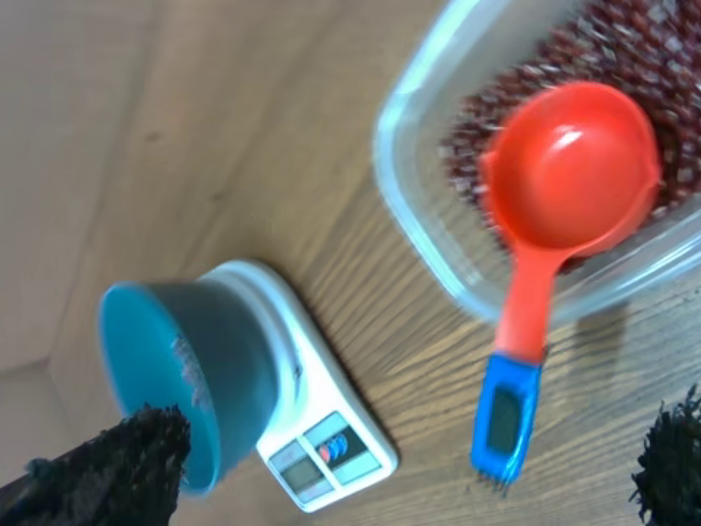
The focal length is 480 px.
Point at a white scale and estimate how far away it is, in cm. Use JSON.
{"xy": [326, 450], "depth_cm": 37.8}
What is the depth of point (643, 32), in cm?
17.9
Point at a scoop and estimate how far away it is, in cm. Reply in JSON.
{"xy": [573, 167], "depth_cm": 18.6}
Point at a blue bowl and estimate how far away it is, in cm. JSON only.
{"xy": [183, 341], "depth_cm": 29.8}
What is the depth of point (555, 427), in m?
0.27
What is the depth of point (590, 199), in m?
0.18
